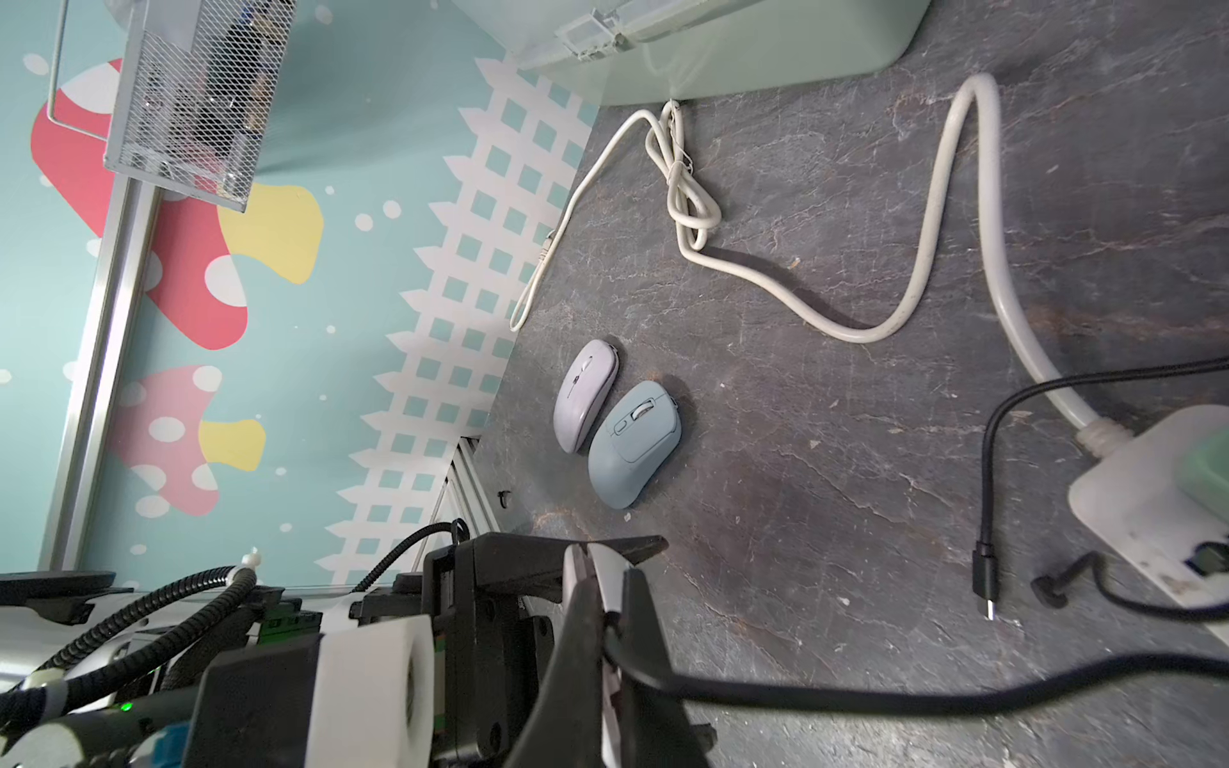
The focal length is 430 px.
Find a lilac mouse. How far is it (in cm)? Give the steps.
Pixel: (584, 395)
Endpoints: (559, 445), (607, 342)
Size in the image = √((607 − 559)² + (445 − 342)²) = 114 px
True size ≈ 11.0 cm
Distance from the camera = focal length × true size ÷ size in the image = 430 × 11.0 ÷ 114 = 41.5 cm
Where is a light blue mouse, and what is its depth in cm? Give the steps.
Pixel: (634, 441)
Endpoints: (595, 492), (669, 394)
Size in the image = √((669 − 595)² + (492 − 394)²) = 123 px
True size ≈ 9.9 cm
Distance from the camera = focal length × true size ÷ size in the image = 430 × 9.9 ÷ 123 = 34.6 cm
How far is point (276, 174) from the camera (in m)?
0.495
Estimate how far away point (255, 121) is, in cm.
37.2
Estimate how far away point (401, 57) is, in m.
0.515
